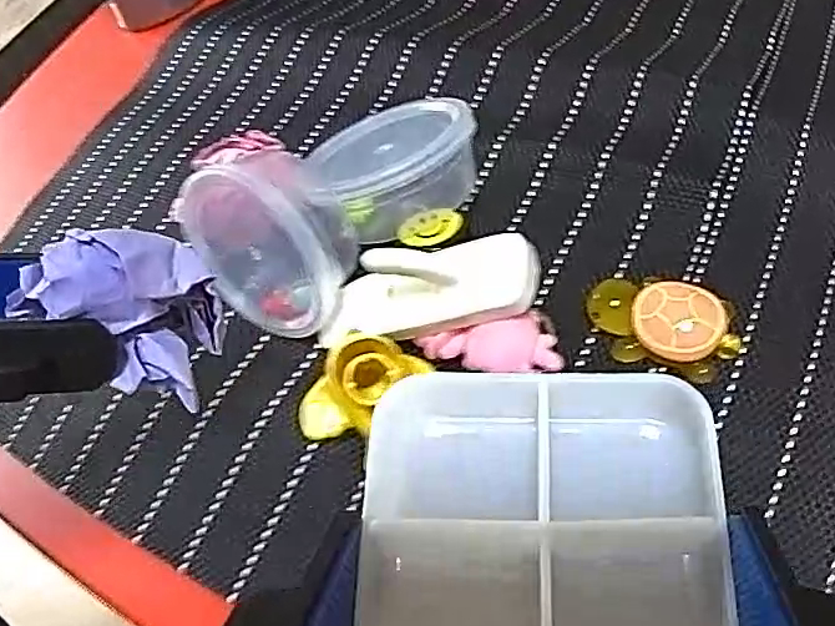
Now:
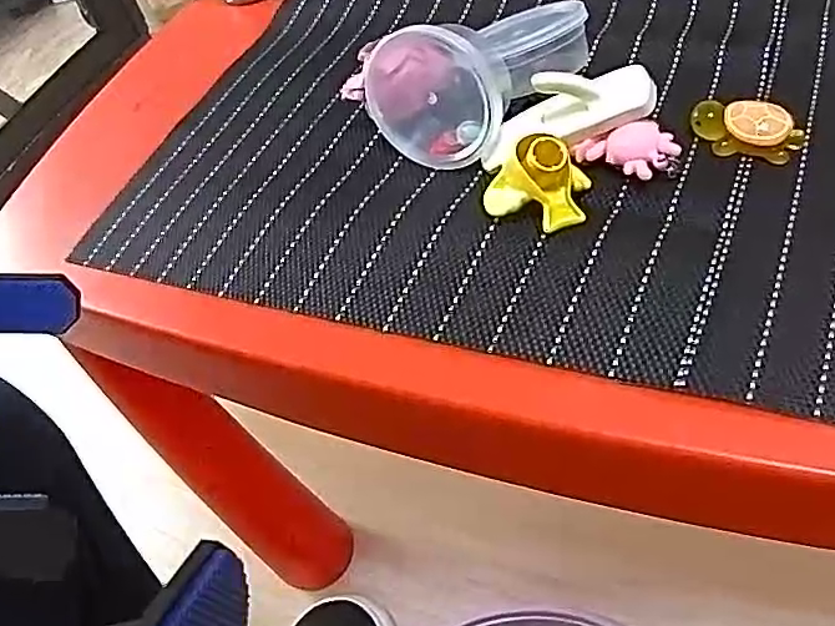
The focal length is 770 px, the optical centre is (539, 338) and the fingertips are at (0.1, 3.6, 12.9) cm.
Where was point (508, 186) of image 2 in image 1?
[328, 403]
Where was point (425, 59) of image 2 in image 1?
[241, 206]
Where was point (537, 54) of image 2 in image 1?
[404, 191]
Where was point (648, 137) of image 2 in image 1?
[520, 343]
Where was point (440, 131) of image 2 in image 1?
[272, 287]
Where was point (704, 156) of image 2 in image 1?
[600, 363]
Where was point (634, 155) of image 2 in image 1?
[500, 365]
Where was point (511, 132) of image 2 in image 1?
[348, 313]
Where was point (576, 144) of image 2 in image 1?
[427, 337]
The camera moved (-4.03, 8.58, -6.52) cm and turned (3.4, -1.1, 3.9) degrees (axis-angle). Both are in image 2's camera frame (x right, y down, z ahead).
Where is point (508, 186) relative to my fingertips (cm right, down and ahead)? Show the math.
Same point in image 1: (328, 403)
Lens distortion: small
Without the rotation = (328, 403) rotated by (-3.4, 1.1, -3.9) degrees = (349, 463)
Parallax in y = 463 - 186 = 277 px
Pixels from centre = 463 - 338 = 125 px
Depth = (focal length * move down - pixels from centre * move ahead) / parallax = (770 * 8.58 - 125 * (-6.52)) / 277 = (6606.6 - (-815)) / 277 = 7421.6 / 277 = 26.8 cm
Right of the camera = (x - centre x) * depth / focal length = (508 - 539) * 26.8 / 770 = -1.1 cm
Down from the camera = (y - centre y) * depth / focal length = (186 - 338) * 26.8 / 770 = -5.3 cm
From the fingertips = (right, down, depth) - fingertips = (-1.1, -5.3, 26.8) - (0.1, 3.6, 12.9) = (-1.2, -8.9, 13.9) cm
Between the fingers? no
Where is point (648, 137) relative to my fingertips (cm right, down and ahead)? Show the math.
Same point in image 1: (520, 343)
Lens distortion: small
Without the rotation = (520, 343) rotated by (-3.4, 1.1, -3.9) degrees = (537, 390)
Parallax in y = 390 - 137 = 253 px
Pixels from centre = 390 - 338 = 52 px
Depth = (focal length * move down - pixels from centre * move ahead) / parallax = (770 * 8.58 - 52 * (-6.52)) / 253 = (6606.6 - (-339.04)) / 253 = 6945.64 / 253 = 27.5 cm
Right of the camera ~ 4.0 cm
Down from the camera ~ -7.4 cm
From the fingertips = (right, down, depth) - fingertips = (4.0, -7.4, 27.5) - (0.1, 3.6, 12.9) = (3.9, -11.0, 14.6) cm
Between the fingers? no
